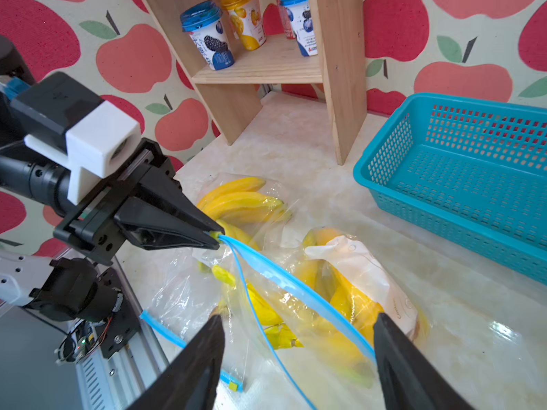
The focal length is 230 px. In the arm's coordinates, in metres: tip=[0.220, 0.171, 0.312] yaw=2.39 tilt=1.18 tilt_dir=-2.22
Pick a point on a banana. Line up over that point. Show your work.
Banana: at (252, 183)
Spot straight below the gripper: (352, 385)
Gap right in the image ~ -0.166 m
Gap up in the image ~ 0.333 m
Image right, in the arm's axes = (cos(yaw), sin(yaw)) = (cos(2.39), sin(2.39)) = (-0.731, 0.683)
Image up, in the arm's axes = (-sin(yaw), cos(yaw)) = (-0.683, -0.731)
Move = gap right * image right + gap up * image up = -0.166 * (-0.731, 0.683) + 0.333 * (-0.683, -0.731) = (-0.106, -0.357) m
Target = tip + move = (0.220, 0.171) + (-0.106, -0.357) = (0.114, -0.186) m
Length of the move = sqrt((-0.106)**2 + (-0.357)**2) = 0.372 m
Lined up to begin with (within 0.02 m)? 0.372 >= 0.02, so no
